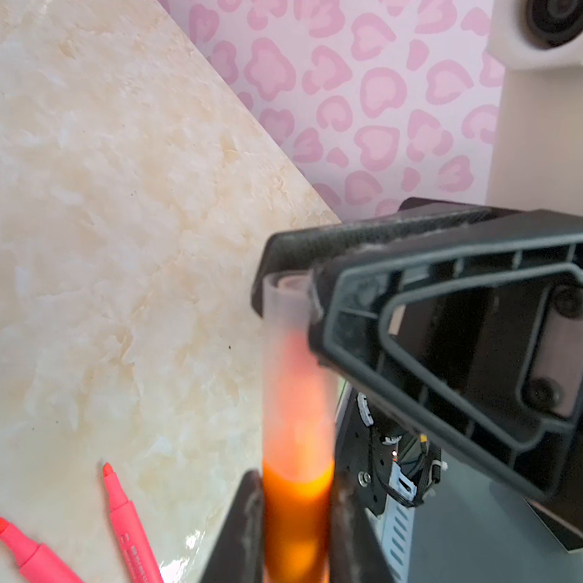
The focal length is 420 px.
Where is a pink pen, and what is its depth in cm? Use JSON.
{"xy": [48, 573], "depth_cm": 22.2}
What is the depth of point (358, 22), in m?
0.606
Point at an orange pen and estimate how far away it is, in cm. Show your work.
Position in the image: (298, 386)
Edges: (263, 451), (333, 452)
Span in pixels = √((333 − 263)² + (452 − 451)²) = 70 px
Physical span ≈ 1.4 cm
Depth = focal length × physical span ÷ span in pixels = 420 × 1.4 ÷ 70 = 8.4 cm
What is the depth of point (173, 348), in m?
0.356
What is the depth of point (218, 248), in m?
0.455
